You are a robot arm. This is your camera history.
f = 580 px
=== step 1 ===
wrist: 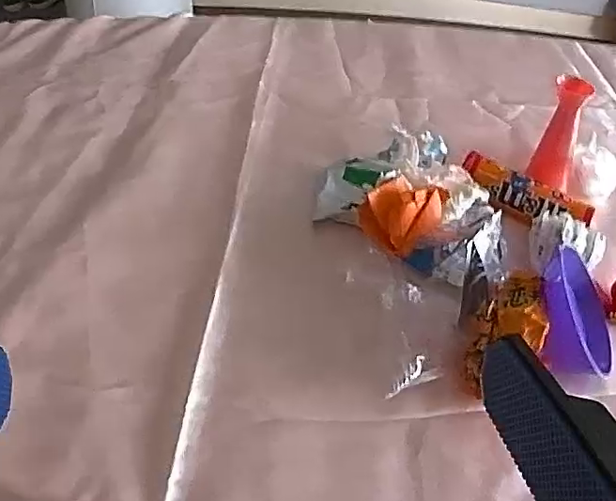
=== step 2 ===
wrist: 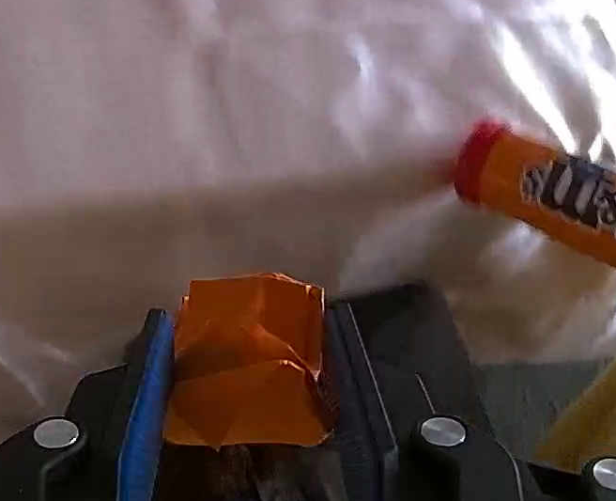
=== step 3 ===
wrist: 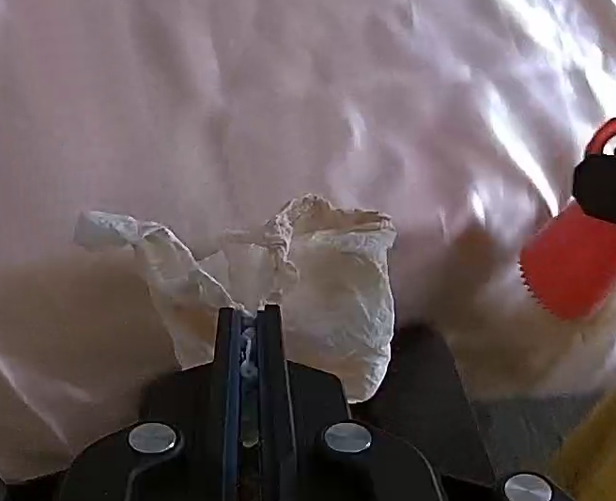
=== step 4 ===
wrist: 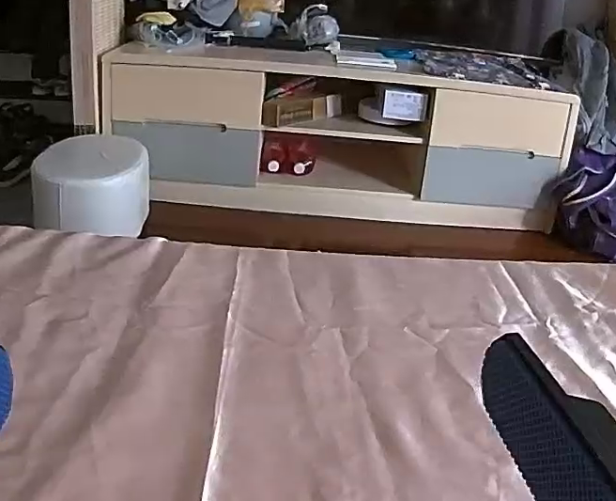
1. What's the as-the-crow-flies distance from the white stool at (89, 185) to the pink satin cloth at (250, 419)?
That's roughly 98.4 cm.
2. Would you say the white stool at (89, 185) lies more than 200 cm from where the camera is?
no
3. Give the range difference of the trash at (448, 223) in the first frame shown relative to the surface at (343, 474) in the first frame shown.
6.0 cm.
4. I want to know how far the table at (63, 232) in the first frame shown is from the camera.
Around 35.4 cm.
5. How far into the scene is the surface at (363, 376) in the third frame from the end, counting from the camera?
Depth: 9.7 cm.
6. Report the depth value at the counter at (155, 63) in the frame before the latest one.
Close to 23.7 cm.
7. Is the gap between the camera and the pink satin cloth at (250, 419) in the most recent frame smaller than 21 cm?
no
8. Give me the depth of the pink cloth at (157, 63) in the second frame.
19.0 cm or so.
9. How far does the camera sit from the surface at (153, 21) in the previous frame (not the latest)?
I'd estimate 25.1 cm.
